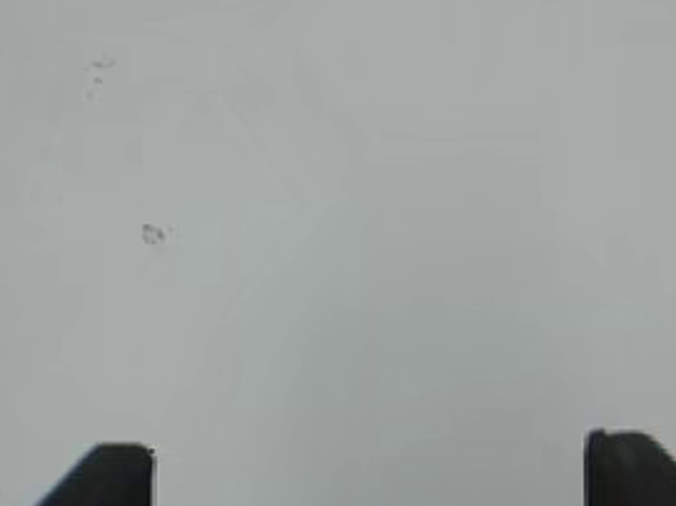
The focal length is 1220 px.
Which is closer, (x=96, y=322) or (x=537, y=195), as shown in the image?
(x=96, y=322)

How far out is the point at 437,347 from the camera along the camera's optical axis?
1.278 ft

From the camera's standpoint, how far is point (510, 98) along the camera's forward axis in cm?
45.8

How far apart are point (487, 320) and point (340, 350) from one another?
50mm

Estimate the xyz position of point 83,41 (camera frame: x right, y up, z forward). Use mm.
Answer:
(-95, 79, 466)

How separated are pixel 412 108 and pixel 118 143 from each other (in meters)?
0.11

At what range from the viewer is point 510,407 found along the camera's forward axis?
377 millimetres

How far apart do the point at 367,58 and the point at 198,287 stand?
0.403 ft

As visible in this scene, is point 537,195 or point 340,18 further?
point 340,18

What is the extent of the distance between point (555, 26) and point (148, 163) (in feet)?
0.56

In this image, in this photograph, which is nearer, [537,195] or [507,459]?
[507,459]

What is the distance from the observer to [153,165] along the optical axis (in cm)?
43.1

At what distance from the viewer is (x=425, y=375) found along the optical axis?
38.3 centimetres

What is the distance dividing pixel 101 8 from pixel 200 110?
0.217 ft

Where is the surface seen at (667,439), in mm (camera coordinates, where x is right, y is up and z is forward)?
(101, -58, 373)

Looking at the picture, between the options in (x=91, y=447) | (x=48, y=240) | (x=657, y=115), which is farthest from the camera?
(x=657, y=115)

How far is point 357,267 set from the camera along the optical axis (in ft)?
1.34

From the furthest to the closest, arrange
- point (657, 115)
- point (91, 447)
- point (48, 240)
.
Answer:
point (657, 115) > point (48, 240) > point (91, 447)

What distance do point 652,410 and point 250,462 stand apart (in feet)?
0.41

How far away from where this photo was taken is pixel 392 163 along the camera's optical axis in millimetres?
436

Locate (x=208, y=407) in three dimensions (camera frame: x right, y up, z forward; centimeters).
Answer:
(-3.9, -4.7, 37.3)

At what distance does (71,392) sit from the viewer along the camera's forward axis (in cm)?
37.4

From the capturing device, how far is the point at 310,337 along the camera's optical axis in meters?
0.39
